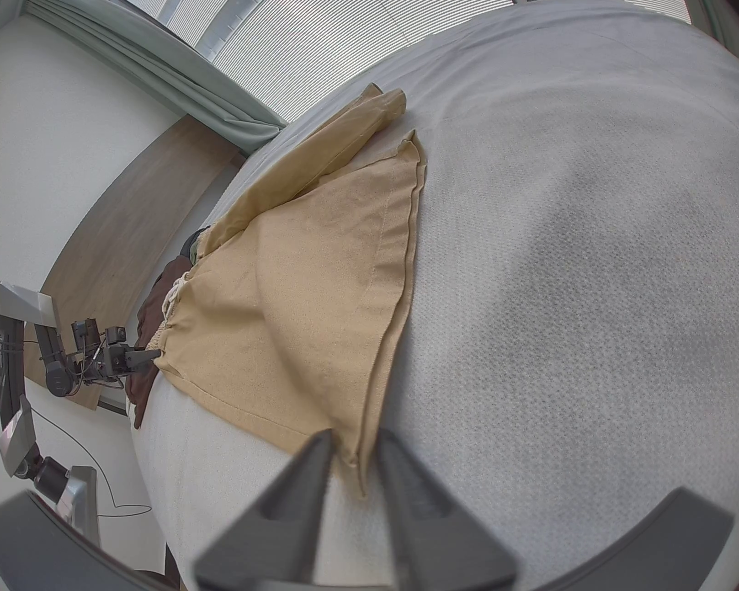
### In terms of depth, which comes first from the camera: pixel (433, 208) or pixel (519, 374)?
Pixel (519, 374)

### Looking at this photo, what's the depth of pixel (310, 281), in cm?
Around 14.1 cm

### Work out how far pixel (177, 311) is from the camera's viewpoint. Answer in cm.
Around 28.9 cm

### Which one is closer up, pixel (141, 356) or pixel (516, 348)?
Pixel (516, 348)

